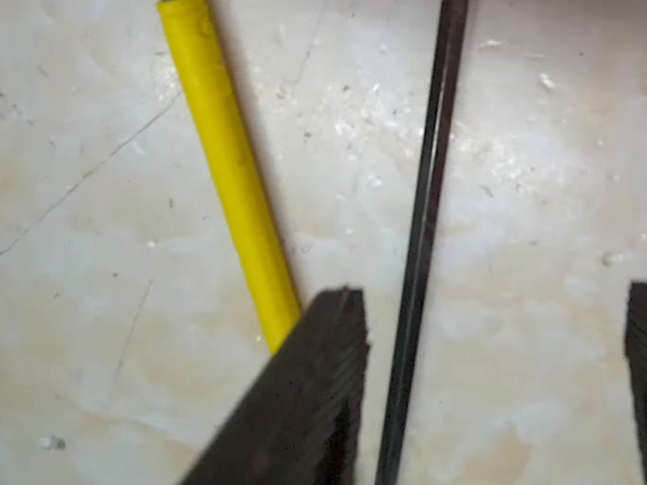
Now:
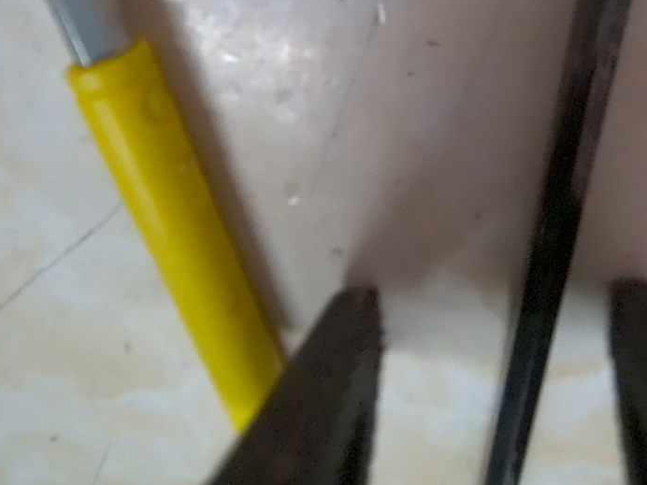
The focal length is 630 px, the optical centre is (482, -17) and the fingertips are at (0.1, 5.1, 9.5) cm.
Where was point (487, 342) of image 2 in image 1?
[403, 206]
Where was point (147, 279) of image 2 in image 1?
[189, 150]
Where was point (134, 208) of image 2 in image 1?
[186, 91]
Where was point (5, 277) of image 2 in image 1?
[98, 149]
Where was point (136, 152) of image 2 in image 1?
[191, 53]
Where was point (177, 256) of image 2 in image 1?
[209, 123]
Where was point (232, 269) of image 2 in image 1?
[242, 139]
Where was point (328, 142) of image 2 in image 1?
[304, 58]
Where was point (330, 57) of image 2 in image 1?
[306, 3]
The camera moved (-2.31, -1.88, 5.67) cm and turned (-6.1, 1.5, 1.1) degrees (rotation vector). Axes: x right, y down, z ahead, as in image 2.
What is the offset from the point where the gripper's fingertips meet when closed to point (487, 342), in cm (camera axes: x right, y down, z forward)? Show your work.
Same point in image 1: (403, 206)
Lens distortion: small
Without the rotation = (403, 206) rotated by (6.1, -1.5, -1.1) degrees = (392, 135)
Parallax in y = 135 - 342 = -207 px
Pixels from centre = 135 - (-17) = 152 px
Depth = (focal length * move down - pixels from centre * move ahead) / parallax = (630 * (-1.88) - 152 * 5.67) / (-207) = (-1184.4 - 861.84) / (-207) = -2046.24 / (-207) = 9.9 cm
Right of the camera: about 0.1 cm
Down from the camera: about 5.2 cm
Offset = (right, down, depth) - fingertips = (0.1, 5.2, 9.9) - (0.1, 5.1, 9.5) = (0.0, 0.1, 0.4) cm
Between the fingers? yes
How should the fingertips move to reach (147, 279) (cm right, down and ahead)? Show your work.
Same point in image 1: (189, 150)
Lens distortion: small
Without the rotation = (189, 150) rotated by (6.1, -1.5, -1.1) degrees = (178, 87)
Parallax in y = 87 - 279 = -192 px
Pixels from centre = 87 - (-17) = 104 px
Depth = (focal length * move down - pixels from centre * move ahead) / parallax = (630 * (-1.88) - 104 * 5.67) / (-192) = (-1184.4 - 589.68) / (-192) = -1774.08 / (-192) = 9.2 cm
Right of the camera: about -4.9 cm
Down from the camera: about 4.1 cm
Offset = (right, down, depth) - fingertips = (-4.9, 4.1, 9.2) - (0.1, 5.1, 9.5) = (-5.0, -1.0, -0.3) cm
Between the fingers? maybe
